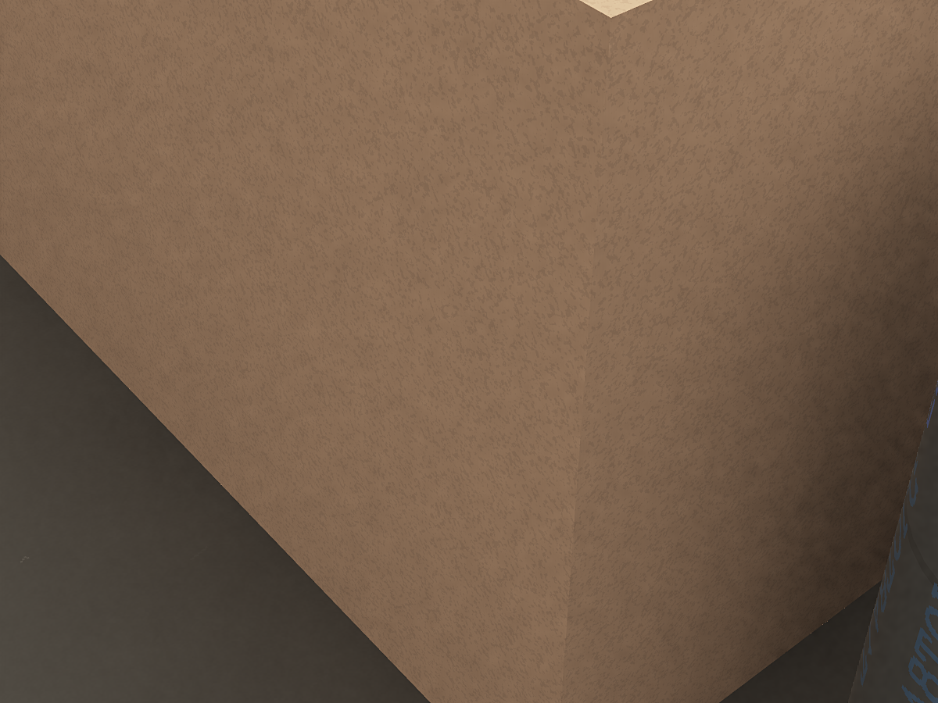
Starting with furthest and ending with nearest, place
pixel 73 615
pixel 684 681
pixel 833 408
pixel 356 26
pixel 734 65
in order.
pixel 73 615 → pixel 684 681 → pixel 833 408 → pixel 356 26 → pixel 734 65

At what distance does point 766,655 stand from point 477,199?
14.2cm

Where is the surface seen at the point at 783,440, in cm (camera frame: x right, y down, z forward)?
(5.4, 1.5, 26.4)

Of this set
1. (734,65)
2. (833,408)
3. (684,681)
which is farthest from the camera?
(684,681)

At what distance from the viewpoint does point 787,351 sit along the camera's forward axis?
0.247 meters

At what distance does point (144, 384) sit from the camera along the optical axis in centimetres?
36.7

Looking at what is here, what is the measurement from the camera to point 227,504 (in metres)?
0.349

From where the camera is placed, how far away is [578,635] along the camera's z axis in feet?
0.827

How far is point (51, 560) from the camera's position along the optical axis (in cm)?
33.6

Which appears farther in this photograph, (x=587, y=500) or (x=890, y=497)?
(x=890, y=497)

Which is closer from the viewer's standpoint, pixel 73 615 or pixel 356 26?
pixel 356 26

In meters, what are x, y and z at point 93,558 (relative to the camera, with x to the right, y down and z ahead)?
(-0.083, 0.046, 0.337)

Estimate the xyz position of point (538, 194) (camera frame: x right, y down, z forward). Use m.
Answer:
(0.009, -0.021, 0.202)

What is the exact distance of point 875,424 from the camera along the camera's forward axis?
0.939 feet

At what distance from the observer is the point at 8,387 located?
0.378 meters

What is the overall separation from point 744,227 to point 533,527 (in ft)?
0.194

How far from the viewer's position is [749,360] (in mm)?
240

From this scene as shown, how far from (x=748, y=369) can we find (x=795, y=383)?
0.67 inches

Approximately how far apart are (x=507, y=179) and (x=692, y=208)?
0.083 ft

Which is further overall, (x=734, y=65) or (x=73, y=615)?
(x=73, y=615)

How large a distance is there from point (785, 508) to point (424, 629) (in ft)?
0.238

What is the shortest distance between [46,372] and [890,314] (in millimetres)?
214

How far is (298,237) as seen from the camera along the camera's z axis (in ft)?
0.869
